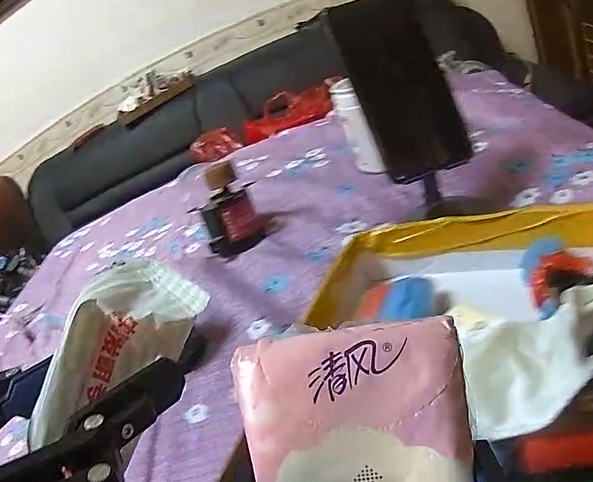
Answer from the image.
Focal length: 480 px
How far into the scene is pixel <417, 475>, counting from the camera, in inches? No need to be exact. 3 in
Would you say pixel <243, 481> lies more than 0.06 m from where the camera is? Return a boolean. True
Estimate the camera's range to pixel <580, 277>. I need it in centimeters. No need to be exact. 24 cm
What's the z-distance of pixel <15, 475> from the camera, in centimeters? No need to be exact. 11 cm
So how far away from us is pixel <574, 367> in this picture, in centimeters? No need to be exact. 16 cm
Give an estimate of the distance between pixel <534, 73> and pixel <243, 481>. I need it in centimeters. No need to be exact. 154 cm
